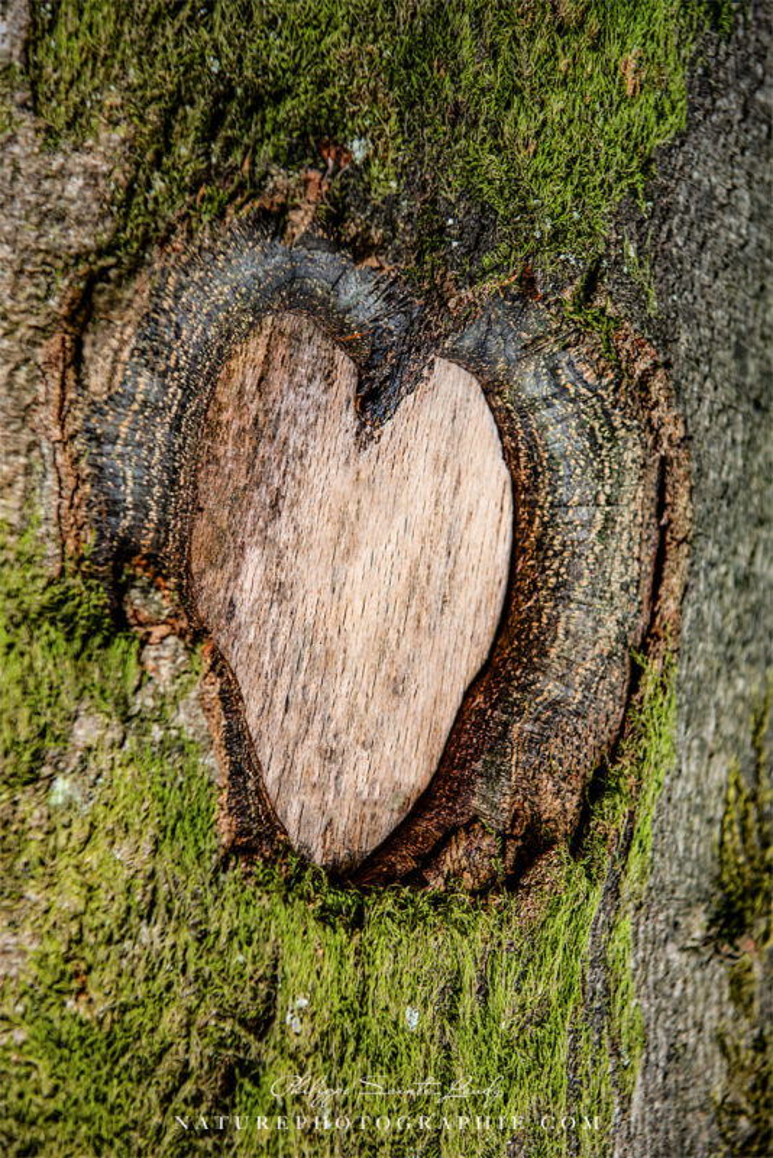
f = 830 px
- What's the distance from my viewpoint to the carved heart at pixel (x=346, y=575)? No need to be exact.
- about 22 cm
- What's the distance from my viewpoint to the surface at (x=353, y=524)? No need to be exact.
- about 22 cm
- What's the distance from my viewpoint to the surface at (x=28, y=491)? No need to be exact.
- about 16 cm
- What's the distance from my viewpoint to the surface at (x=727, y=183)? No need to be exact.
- about 21 cm
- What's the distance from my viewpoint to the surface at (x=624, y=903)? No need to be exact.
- about 21 cm
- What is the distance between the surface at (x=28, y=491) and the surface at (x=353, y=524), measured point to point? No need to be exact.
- about 8 cm
